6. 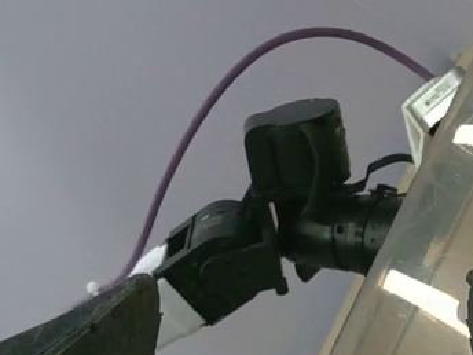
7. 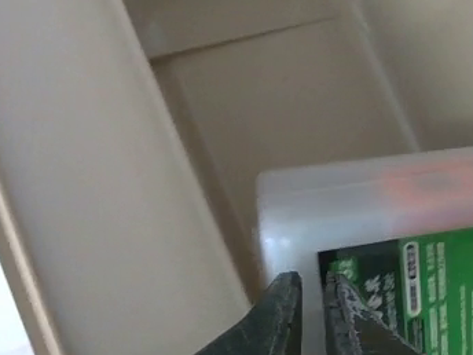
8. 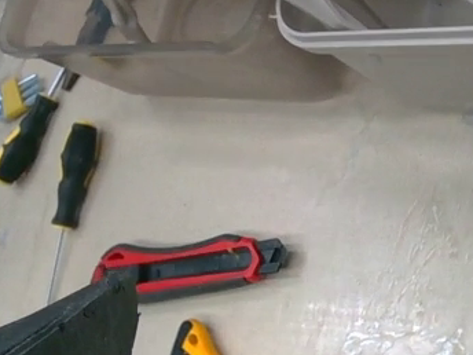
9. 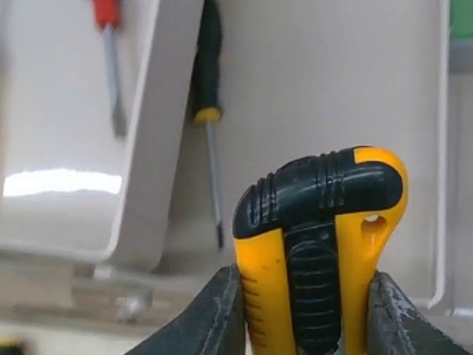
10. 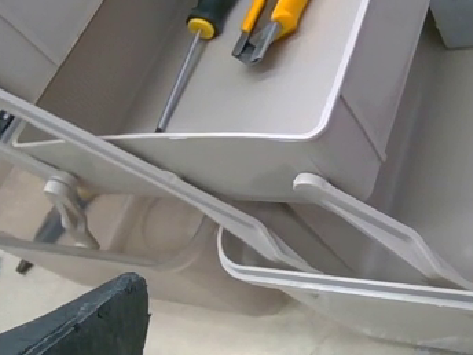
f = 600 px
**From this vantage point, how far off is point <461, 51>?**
Approx. 38.5 centimetres.

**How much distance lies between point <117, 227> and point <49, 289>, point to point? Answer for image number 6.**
Approx. 12.3 centimetres.

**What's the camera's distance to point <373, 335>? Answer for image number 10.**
Approx. 30.2 centimetres.

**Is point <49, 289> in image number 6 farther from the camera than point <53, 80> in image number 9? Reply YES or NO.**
YES.

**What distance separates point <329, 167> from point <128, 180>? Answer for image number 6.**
Approx. 50.3 centimetres.

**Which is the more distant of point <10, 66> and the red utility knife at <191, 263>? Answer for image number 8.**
Point <10, 66>.

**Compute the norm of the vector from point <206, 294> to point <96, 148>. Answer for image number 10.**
Approx. 12.8 centimetres.

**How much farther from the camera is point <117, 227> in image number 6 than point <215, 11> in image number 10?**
53.5 centimetres.

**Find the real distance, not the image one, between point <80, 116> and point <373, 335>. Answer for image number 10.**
Approx. 18.2 centimetres.

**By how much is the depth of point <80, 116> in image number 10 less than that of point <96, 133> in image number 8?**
18.4 centimetres.

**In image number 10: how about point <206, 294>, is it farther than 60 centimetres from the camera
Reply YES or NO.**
NO.

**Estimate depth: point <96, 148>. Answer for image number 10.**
Approx. 24.1 centimetres.

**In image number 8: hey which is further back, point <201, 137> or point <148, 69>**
Point <201, 137>.

